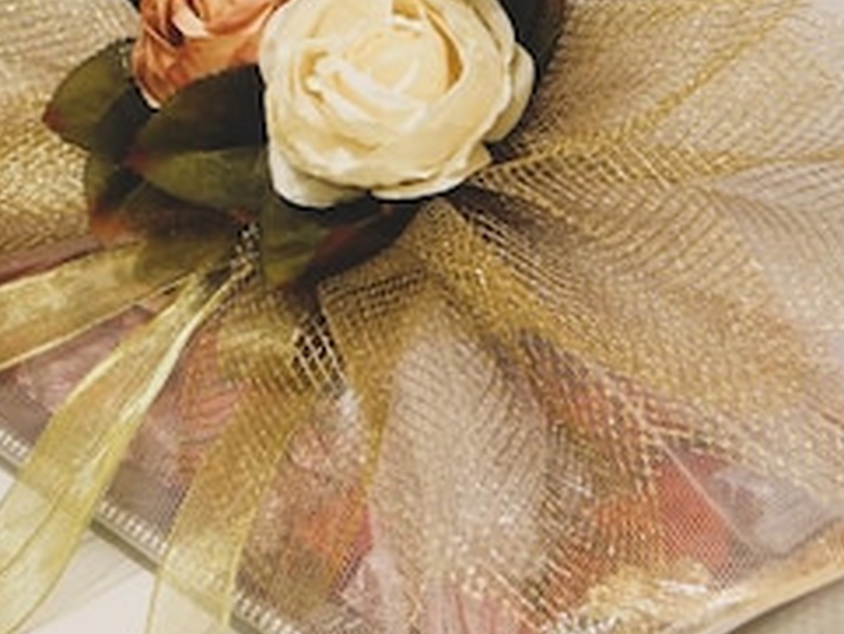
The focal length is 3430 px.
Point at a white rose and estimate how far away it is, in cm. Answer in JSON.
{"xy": [386, 82], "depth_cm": 113.5}
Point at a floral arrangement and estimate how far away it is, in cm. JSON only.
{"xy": [488, 134], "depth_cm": 116.3}
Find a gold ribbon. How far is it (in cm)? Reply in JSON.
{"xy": [43, 492], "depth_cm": 121.6}
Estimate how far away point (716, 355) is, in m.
1.13
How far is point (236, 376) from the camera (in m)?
1.20
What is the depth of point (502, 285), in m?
1.15
